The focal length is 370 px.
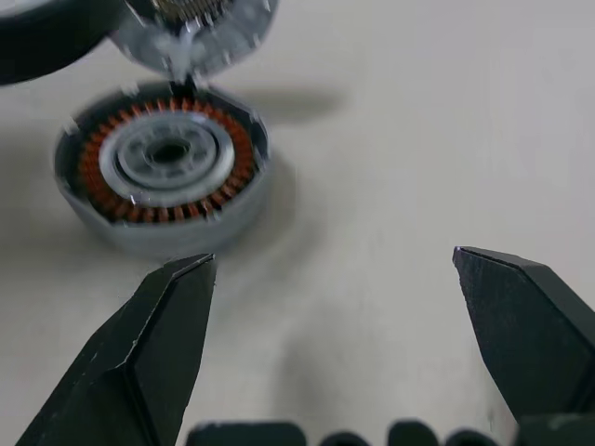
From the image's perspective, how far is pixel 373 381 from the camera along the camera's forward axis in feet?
0.470

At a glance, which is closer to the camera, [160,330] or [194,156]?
[160,330]

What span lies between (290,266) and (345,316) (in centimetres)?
3.3

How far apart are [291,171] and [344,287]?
0.071 metres

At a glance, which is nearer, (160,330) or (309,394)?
(160,330)

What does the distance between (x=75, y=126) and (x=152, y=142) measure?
0.034 metres

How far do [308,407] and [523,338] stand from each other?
0.290ft

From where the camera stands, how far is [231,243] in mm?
173

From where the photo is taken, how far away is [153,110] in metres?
0.183

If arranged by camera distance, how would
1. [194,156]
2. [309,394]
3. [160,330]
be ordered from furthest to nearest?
[194,156] > [309,394] > [160,330]

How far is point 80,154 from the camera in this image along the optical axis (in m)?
0.161

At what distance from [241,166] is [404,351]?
0.107 m

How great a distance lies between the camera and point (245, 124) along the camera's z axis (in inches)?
7.23

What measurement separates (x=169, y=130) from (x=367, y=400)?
0.147 m

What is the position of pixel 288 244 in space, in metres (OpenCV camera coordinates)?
(-0.003, 0.010, 0.174)

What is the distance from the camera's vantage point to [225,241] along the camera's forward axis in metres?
0.168

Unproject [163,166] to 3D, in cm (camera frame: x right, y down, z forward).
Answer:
(-5.9, -2.5, 16.2)

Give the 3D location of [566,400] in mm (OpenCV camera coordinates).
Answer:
(46, 30, 62)

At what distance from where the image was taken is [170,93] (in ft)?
0.615

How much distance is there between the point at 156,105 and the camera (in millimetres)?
184

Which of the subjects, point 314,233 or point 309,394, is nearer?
point 309,394

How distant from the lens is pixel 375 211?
0.188 meters

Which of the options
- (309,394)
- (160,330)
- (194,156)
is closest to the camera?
(160,330)
